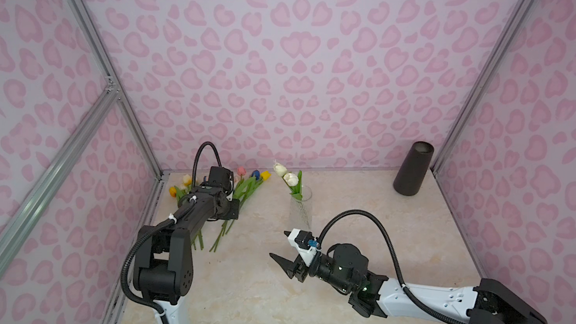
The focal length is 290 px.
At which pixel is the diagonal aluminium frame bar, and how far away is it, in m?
(71, 143), 0.746 m
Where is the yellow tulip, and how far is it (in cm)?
(263, 176), 117.7 cm
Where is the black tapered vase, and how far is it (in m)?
(411, 173), 1.079 m
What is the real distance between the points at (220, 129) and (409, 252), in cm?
80.8
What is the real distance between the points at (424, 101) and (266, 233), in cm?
73.0
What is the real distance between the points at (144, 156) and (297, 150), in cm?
60.9
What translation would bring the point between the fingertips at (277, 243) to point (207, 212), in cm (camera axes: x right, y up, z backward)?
-16.2, 8.3, 5.9
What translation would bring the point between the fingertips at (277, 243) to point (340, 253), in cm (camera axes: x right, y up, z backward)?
13.4, 0.1, 14.2
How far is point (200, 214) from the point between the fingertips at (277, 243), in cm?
21.0
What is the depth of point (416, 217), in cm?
108.6
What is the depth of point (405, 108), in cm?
105.2
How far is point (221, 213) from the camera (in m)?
0.86
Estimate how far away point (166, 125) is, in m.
1.09
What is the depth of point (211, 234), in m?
1.03
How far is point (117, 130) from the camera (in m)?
0.98
